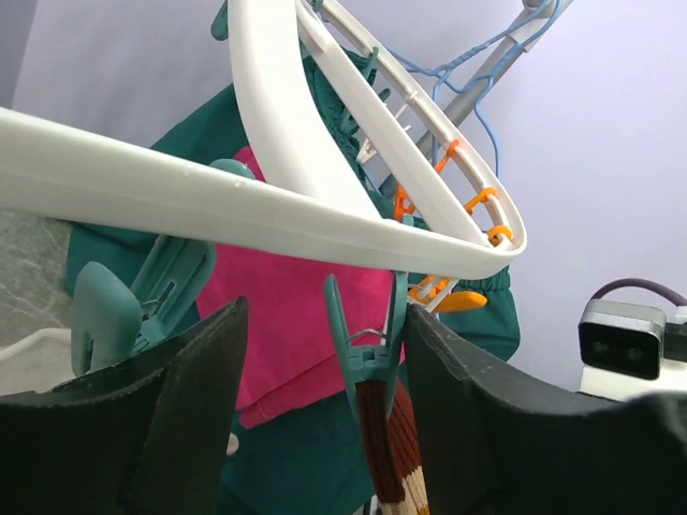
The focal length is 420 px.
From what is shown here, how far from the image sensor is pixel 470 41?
1.555 ft

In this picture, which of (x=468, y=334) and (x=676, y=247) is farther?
(x=676, y=247)

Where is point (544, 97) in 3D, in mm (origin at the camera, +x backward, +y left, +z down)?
(-503, -245, -197)

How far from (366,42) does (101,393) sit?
374mm

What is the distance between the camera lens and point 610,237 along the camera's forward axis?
57.6 cm

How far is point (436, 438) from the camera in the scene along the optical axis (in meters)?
0.094

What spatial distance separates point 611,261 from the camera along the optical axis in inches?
23.27

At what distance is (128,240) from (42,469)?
0.596m

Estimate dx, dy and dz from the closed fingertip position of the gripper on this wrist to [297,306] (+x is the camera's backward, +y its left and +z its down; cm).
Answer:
(-23.5, 3.4, 2.4)

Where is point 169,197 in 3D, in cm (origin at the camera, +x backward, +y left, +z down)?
(-7.6, 3.1, -1.1)

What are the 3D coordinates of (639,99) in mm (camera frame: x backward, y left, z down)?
(-492, -352, -191)

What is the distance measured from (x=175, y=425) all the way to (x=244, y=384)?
33.9 centimetres

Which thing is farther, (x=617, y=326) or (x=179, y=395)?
(x=617, y=326)

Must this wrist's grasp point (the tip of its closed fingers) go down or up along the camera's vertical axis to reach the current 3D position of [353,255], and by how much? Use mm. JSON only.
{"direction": "up", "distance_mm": 19}

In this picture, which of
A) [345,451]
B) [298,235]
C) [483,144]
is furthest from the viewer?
[483,144]

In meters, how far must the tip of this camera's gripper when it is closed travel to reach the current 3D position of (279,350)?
0.254

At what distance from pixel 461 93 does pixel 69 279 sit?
1.655ft

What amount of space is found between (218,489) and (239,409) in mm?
317

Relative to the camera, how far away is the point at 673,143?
0.510m

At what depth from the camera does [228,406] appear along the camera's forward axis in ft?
0.394

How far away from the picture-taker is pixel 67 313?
502 millimetres

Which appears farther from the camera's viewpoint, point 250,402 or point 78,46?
point 78,46

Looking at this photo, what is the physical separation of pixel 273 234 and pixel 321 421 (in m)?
0.381

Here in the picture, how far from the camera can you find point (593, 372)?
26.4 cm

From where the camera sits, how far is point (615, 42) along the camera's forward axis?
467 mm

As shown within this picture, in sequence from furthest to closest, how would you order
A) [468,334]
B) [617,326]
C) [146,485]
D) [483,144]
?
[483,144] → [468,334] → [617,326] → [146,485]

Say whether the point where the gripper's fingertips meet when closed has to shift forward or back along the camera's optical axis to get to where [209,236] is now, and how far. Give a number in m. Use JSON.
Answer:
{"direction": "back", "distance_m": 0.062}
